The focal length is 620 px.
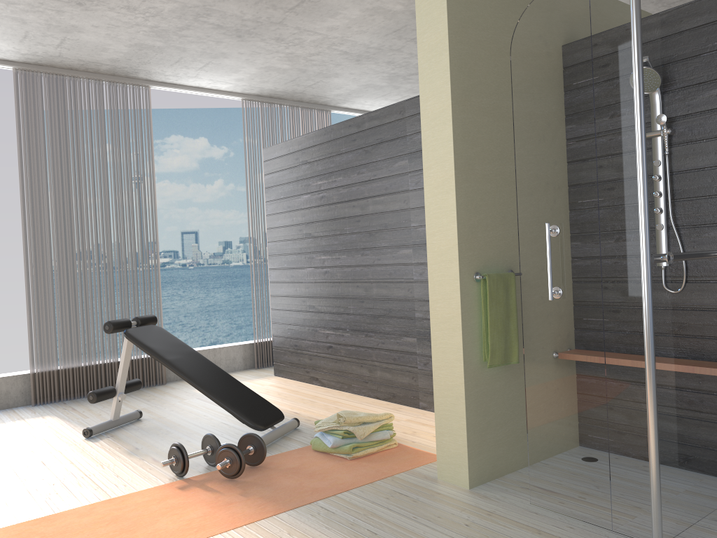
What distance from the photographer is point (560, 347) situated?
2.42 meters

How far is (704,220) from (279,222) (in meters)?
3.87

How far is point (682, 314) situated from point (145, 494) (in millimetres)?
2451

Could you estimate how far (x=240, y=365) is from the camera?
6.26m

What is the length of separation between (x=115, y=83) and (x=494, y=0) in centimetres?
376

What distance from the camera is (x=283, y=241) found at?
563 cm

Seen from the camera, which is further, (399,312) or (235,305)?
(235,305)

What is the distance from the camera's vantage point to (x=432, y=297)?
2.92 metres

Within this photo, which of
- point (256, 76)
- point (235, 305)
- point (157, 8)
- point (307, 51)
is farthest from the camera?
point (235, 305)

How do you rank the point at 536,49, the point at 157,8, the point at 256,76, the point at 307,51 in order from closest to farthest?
the point at 536,49, the point at 157,8, the point at 307,51, the point at 256,76

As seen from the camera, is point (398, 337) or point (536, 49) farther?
point (398, 337)

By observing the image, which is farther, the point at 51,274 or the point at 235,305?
the point at 235,305

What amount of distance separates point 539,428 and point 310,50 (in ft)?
12.0

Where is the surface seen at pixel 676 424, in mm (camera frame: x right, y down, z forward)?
(1142, 560, 2233)

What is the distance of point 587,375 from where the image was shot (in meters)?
2.33

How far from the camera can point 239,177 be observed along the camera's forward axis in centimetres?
3450

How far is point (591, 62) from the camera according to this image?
2261mm

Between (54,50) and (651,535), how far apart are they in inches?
195

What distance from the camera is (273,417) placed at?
3.79 m

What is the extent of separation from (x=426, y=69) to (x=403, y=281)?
182cm

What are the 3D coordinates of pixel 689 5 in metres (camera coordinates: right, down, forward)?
(1.26, -1.00, 2.36)

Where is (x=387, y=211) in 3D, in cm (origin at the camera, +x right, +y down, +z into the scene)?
(21, -42, 448)

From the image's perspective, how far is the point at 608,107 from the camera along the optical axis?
7.27ft
